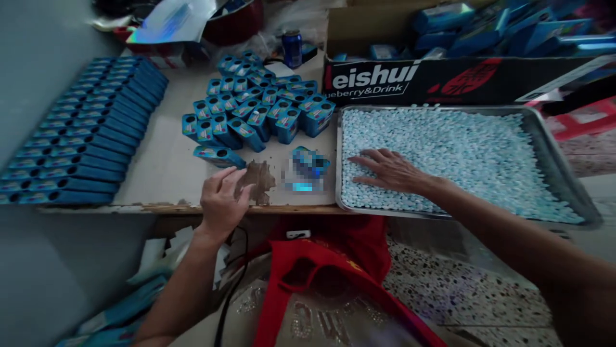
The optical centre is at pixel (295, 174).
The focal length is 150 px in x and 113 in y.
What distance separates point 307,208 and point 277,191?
3.65 inches

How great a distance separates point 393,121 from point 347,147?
0.554 feet

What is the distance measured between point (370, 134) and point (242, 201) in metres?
0.397

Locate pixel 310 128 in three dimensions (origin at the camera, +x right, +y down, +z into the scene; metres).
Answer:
(0.038, -0.160, 0.399)

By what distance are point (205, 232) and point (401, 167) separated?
411 mm

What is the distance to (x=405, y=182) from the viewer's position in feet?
1.001

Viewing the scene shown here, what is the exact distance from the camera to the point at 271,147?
437 mm

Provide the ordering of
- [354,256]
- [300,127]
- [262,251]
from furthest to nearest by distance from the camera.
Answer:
[300,127] > [354,256] > [262,251]

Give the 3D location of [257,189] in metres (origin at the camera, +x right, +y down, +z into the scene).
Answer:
(-0.097, 0.046, 0.394)

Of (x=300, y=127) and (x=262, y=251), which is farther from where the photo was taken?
(x=300, y=127)

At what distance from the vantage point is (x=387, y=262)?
1.305 feet

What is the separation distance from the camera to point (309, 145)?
43.4 centimetres

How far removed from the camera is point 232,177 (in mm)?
270

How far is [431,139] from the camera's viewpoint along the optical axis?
407mm

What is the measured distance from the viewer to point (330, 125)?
1.481 feet

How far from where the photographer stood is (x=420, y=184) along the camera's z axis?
0.956ft

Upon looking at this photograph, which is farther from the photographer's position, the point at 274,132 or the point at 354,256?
the point at 274,132

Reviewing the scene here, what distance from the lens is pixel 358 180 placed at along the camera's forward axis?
35.5 centimetres

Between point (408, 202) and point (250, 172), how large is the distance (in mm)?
388

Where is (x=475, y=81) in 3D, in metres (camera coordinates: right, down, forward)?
(0.394, -0.272, 0.337)

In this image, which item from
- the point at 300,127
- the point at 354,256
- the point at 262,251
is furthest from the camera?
the point at 300,127

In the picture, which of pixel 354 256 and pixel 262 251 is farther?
pixel 354 256

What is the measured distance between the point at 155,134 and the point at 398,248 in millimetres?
1412
